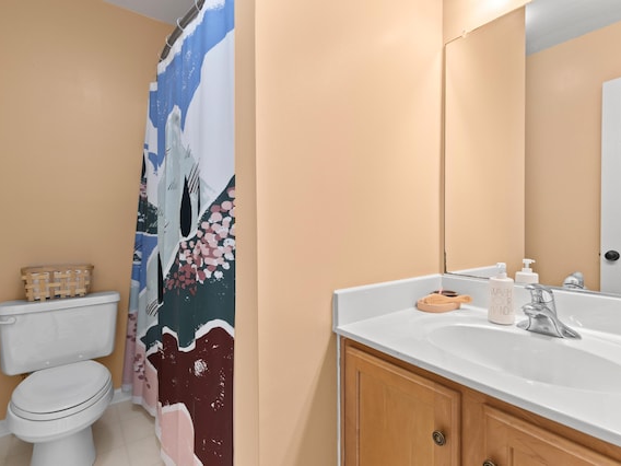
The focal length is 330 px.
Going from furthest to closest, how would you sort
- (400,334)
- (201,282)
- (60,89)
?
(60,89) > (201,282) > (400,334)

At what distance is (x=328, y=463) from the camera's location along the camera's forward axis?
3.58 ft

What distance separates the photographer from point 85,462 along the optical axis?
5.26ft

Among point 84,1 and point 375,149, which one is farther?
point 84,1

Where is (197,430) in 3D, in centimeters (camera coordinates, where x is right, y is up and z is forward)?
(-45, -78, 130)

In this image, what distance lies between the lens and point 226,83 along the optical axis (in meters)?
1.15

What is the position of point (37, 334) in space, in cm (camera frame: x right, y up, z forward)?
(-148, -55, 179)

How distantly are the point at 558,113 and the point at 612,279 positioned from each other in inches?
21.9

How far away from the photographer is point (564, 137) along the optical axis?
3.55 ft

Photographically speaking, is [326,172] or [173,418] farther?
[173,418]

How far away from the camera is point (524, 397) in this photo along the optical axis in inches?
24.9

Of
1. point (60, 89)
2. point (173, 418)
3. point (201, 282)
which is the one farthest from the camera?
point (60, 89)

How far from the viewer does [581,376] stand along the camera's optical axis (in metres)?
0.86

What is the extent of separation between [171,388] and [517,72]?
1975 millimetres

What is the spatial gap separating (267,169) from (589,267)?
105cm

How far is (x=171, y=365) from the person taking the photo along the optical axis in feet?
5.18

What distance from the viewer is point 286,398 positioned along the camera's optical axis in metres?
1.00

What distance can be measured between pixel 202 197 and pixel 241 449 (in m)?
0.88

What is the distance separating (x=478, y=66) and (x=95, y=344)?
244 centimetres

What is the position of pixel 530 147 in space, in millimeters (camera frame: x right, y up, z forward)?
(783, 305, 1165)

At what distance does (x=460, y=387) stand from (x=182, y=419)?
123 cm

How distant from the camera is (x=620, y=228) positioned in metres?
0.97

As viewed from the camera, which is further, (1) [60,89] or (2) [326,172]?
(1) [60,89]
